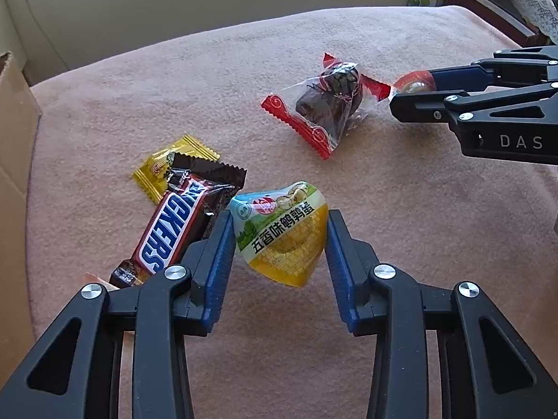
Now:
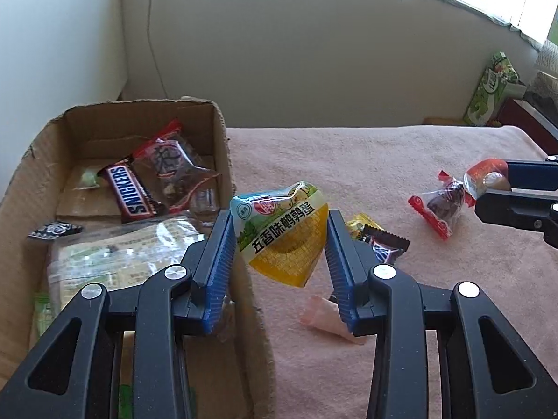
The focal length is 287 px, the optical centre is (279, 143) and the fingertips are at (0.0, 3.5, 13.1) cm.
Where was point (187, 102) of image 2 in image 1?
out of view
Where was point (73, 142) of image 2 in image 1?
out of view
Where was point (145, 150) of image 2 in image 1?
out of view
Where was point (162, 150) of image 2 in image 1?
out of view
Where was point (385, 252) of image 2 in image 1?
[208, 192]
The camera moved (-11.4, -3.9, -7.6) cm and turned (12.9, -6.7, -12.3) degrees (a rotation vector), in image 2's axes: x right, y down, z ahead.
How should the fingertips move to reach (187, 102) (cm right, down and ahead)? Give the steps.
Match in image 1: out of view, so can't triangulate
Depth by eye ≈ 25.0 cm
Right of the camera ≈ -8.4 cm
Down from the camera ≈ -3.7 cm
From the fingertips = (right, down, depth) - fingertips = (-8.4, -3.7, 25.0) - (0.0, 3.5, 13.1) = (-8.4, -7.2, 11.9) cm
If I closed now, would that point be between the fingertips? no
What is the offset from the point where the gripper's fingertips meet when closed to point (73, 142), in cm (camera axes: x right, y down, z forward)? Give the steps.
Match in image 1: out of view, so can't triangulate
Depth by eye ≈ 23.6 cm
Right of the camera ≈ -20.9 cm
Down from the camera ≈ -0.1 cm
From the fingertips = (right, down, depth) - fingertips = (-20.9, -0.1, 23.6) - (0.0, 3.5, 13.1) = (-20.9, -3.6, 10.5) cm
If I closed now, would that point be between the fingertips? no
